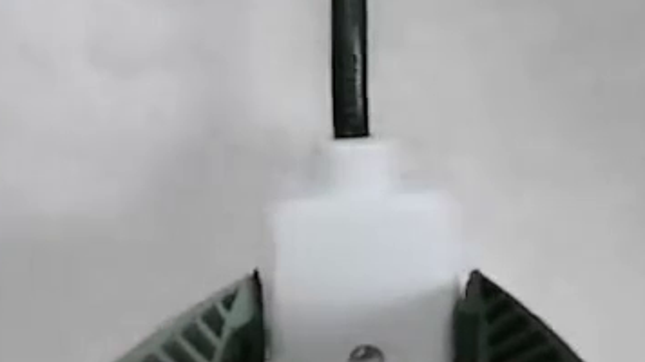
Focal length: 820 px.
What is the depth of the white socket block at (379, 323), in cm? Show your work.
Actual size ≈ 2.7 cm
Opposite edges: (267, 325), (450, 322)
Size in the image = √((450 - 267)² + (325 - 322)²) = 183 px
Distance = focal length × actual size / size in the image = 820 × 2.7 / 183 = 12.1 cm
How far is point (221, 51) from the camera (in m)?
0.158
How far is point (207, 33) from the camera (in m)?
0.157
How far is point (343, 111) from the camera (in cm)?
12.6
